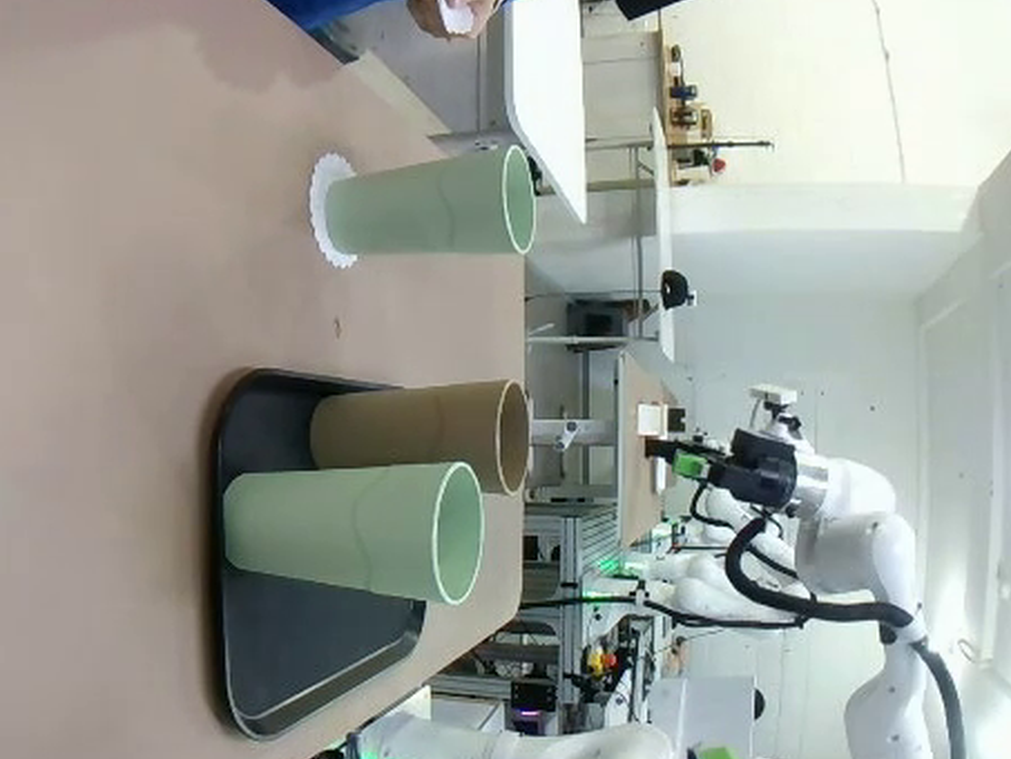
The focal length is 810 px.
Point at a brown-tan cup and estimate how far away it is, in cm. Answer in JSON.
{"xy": [451, 423], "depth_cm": 56.4}
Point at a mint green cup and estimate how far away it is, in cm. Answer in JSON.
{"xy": [396, 532], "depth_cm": 43.6}
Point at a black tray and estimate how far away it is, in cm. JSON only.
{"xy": [302, 644], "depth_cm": 61.6}
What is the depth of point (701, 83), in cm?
388.4
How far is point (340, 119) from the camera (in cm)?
59.6
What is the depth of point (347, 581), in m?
0.462
